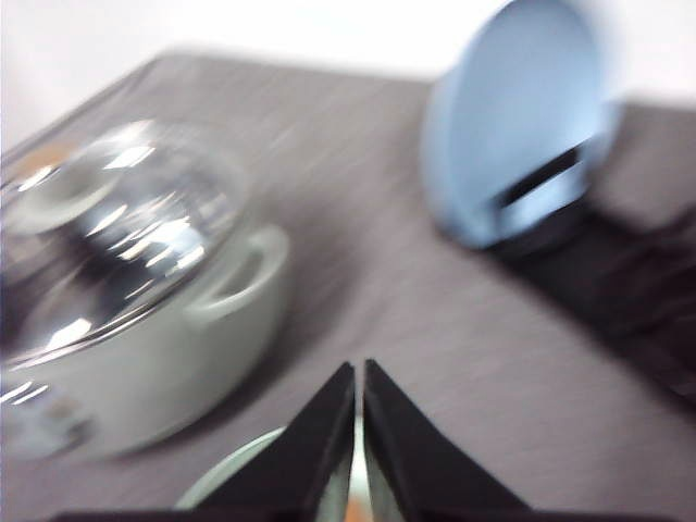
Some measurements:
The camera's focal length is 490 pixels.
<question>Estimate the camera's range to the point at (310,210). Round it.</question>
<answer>About 56 centimeters.</answer>
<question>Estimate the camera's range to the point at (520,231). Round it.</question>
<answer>About 44 centimeters.</answer>
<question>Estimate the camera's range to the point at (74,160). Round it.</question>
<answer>About 33 centimeters.</answer>
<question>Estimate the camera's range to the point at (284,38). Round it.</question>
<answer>About 82 centimeters.</answer>
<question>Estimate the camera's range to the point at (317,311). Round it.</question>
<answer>About 45 centimeters.</answer>
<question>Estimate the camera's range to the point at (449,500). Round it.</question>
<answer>About 7 centimeters.</answer>
